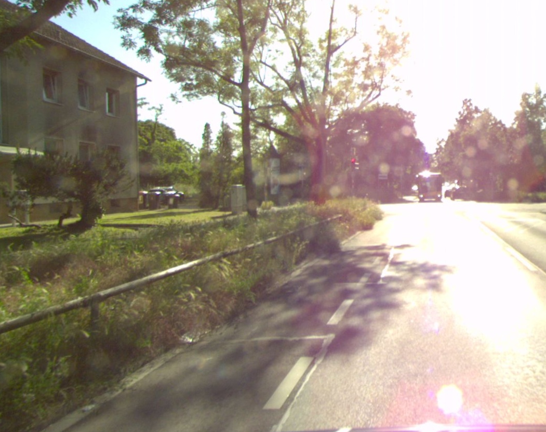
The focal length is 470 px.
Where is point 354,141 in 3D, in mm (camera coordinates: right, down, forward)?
(10139, -9156, 57776)

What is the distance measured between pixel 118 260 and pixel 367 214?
1163 centimetres

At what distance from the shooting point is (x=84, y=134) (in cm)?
2443

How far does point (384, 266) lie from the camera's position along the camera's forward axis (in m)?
9.63

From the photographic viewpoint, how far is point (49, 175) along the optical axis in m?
15.4

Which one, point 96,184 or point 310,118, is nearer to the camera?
point 96,184

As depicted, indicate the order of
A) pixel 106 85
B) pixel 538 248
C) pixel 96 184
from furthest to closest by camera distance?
1. pixel 106 85
2. pixel 96 184
3. pixel 538 248

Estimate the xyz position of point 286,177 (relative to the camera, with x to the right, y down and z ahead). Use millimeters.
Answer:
(2191, -4577, 57760)

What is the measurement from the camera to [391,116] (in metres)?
60.8

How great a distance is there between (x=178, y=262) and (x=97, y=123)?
1776 centimetres

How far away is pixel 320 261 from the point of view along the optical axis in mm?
11313

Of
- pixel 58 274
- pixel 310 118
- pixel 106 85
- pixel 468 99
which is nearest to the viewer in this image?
pixel 58 274

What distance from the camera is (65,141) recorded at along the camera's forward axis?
23.3 m

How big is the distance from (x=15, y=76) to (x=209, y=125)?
2282cm

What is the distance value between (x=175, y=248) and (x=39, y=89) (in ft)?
48.5

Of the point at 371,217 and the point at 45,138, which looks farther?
the point at 45,138

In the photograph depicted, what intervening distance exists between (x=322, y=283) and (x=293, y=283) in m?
0.63

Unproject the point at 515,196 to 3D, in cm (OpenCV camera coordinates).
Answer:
(2643, -192, 4708)

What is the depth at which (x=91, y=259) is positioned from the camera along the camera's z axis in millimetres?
8611

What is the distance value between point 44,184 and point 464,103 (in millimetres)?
66034

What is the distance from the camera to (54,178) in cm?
1572

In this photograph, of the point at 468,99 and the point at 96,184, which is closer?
the point at 96,184

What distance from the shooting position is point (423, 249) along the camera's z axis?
11.7 metres
